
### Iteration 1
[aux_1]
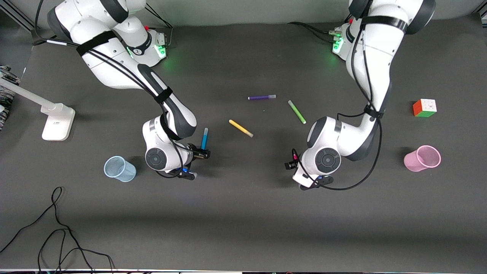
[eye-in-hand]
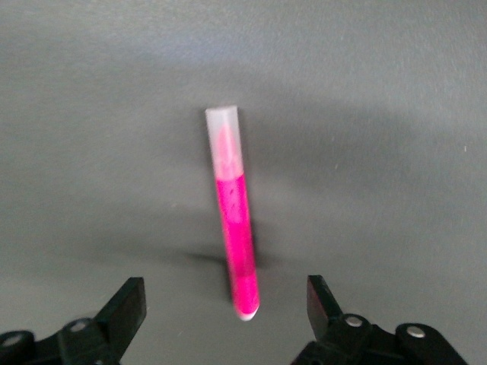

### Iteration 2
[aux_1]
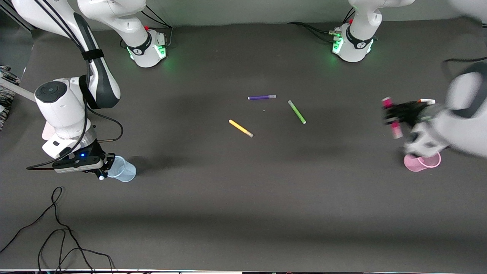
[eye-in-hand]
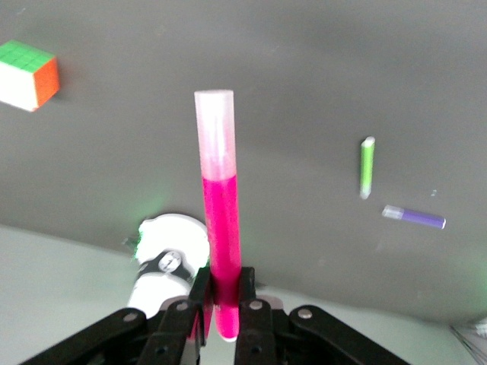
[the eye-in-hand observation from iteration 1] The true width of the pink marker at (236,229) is 16mm.
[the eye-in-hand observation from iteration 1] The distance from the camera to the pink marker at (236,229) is 169mm.
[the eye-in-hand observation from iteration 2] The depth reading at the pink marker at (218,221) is 139mm.
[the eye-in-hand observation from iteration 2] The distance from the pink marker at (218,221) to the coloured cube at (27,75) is 423mm.
